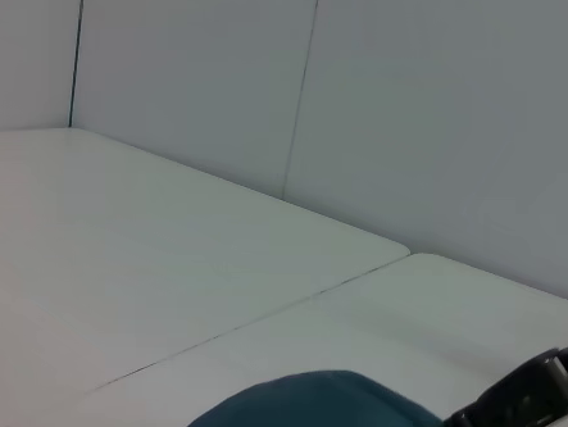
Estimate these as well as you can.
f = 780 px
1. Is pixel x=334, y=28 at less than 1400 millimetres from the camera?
yes
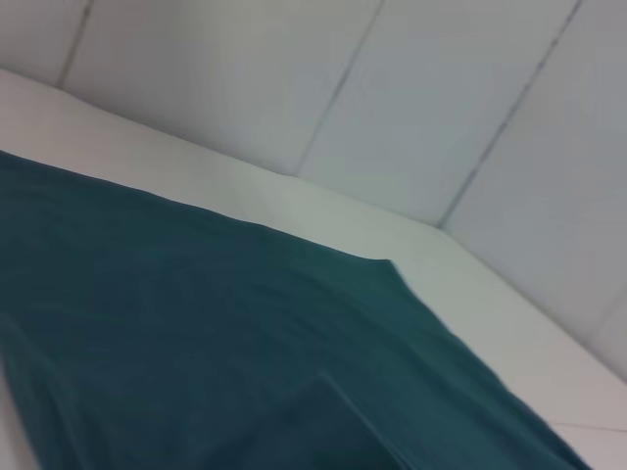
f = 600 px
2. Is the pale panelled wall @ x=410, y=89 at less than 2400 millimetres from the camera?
yes
